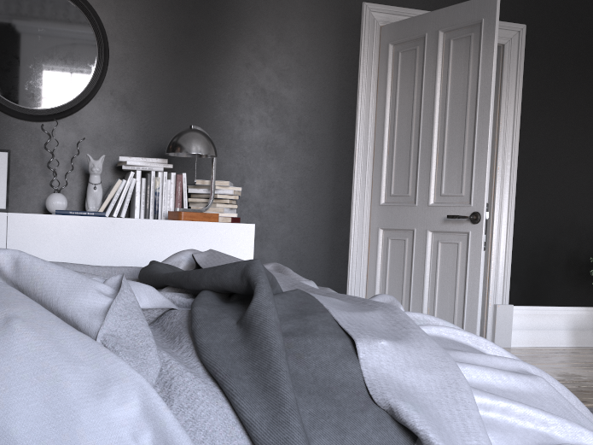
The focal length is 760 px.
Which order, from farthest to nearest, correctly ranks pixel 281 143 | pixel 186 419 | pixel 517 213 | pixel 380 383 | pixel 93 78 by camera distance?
pixel 517 213, pixel 281 143, pixel 93 78, pixel 380 383, pixel 186 419

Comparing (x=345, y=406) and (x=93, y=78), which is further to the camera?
(x=93, y=78)

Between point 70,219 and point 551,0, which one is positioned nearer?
point 70,219

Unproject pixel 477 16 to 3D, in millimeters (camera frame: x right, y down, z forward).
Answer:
(1140, -1299, 4945)

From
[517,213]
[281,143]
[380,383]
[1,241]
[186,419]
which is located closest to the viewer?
[186,419]

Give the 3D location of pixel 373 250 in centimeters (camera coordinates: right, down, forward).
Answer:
(57, 21, 565)

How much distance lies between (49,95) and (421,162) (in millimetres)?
2531

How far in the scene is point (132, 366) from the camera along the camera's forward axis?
134 centimetres

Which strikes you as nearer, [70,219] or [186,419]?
[186,419]

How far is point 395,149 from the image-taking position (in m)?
5.54

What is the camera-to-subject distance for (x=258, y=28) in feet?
17.6

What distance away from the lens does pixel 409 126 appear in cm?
542

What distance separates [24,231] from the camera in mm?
4228

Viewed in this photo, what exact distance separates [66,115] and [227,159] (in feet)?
3.70

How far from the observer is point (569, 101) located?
6.29 m

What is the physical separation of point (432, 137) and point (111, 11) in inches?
90.7

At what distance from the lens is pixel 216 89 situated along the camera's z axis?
5278 mm

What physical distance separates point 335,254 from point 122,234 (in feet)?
5.85

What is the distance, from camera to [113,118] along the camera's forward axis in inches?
198

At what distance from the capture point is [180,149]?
4520 mm

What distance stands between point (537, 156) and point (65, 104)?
12.0 ft

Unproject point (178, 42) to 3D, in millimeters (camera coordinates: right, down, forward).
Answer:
(-805, -1228, 5179)

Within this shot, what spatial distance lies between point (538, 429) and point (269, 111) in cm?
417
